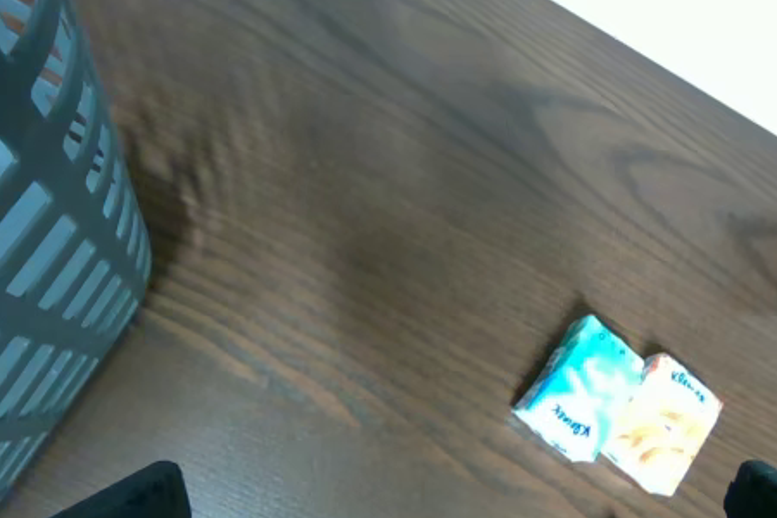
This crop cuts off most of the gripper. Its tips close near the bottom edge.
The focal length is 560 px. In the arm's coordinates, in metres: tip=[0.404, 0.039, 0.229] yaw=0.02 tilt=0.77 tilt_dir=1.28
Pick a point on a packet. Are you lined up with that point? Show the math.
Packet: pixel (589, 380)
Spot straight below the gripper: (328, 462)
Gap right in the image: about 0.145 m
Gap up in the image: about 0.048 m
Image right, in the arm's axes = (cos(yaw), sin(yaw)) = (cos(0.02), sin(0.02)) = (1.000, 0.020)
Image up, in the arm's axes = (-sin(yaw), cos(yaw)) = (-0.020, 1.000)
Move = gap right * image right + gap up * image up = 0.145 * (1.000, 0.020) + 0.048 * (-0.020, 1.000) = (0.144, 0.051) m
Target = tip + move = (0.404, 0.039) + (0.144, 0.051) = (0.548, 0.090) m
Distance to move = sqrt(0.144^2 + 0.051^2) = 0.153 m
Lined up (within 0.02 m)? 0.153 >= 0.02, so no
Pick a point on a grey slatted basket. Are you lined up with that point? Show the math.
Grey slatted basket: pixel (21, 240)
Spot straight below the gripper: (328, 462)
Gap right in the image: about -0.104 m
Gap up in the image: about 0.063 m
Image right, in the arm's axes = (cos(yaw), sin(yaw)) = (cos(0.02), sin(0.02)) = (1.000, 0.020)
Image up, in the arm's axes = (-sin(yaw), cos(yaw)) = (-0.020, 1.000)
Move = gap right * image right + gap up * image up = -0.104 * (1.000, 0.020) + 0.063 * (-0.020, 1.000) = (-0.105, 0.061) m
Target = tip + move = (0.404, 0.039) + (-0.105, 0.061) = (0.299, 0.100) m
Distance to move = sqrt((-0.105)^2 + 0.061^2) = 0.121 m
Lined up (within 0.02 m)? 0.121 >= 0.02, so no
